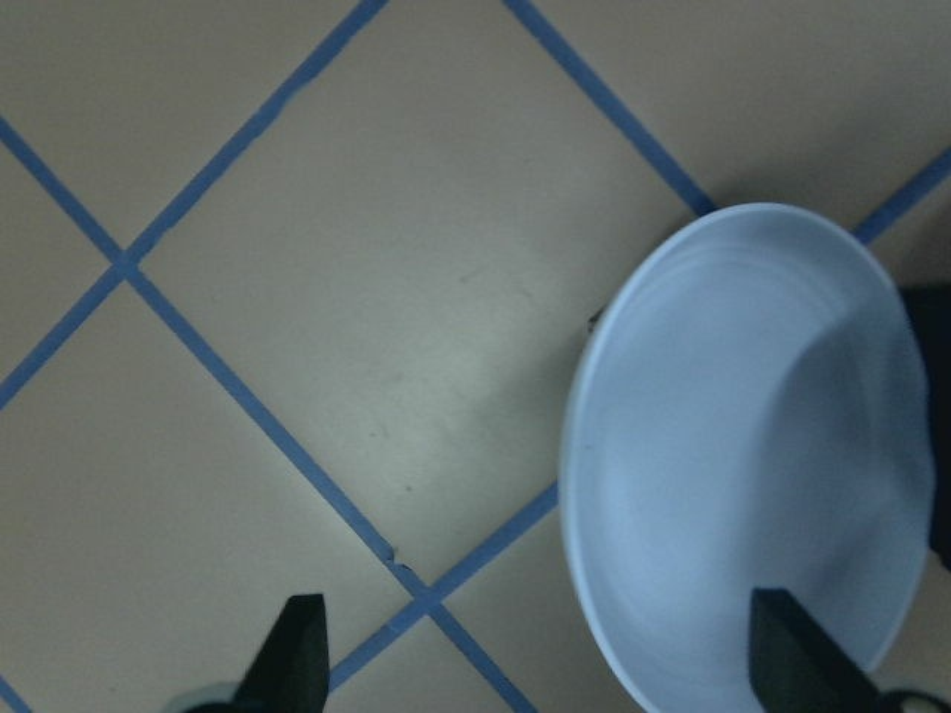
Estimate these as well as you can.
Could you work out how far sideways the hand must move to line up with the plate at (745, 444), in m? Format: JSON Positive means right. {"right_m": 0.106}
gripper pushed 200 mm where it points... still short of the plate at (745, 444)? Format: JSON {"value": false}
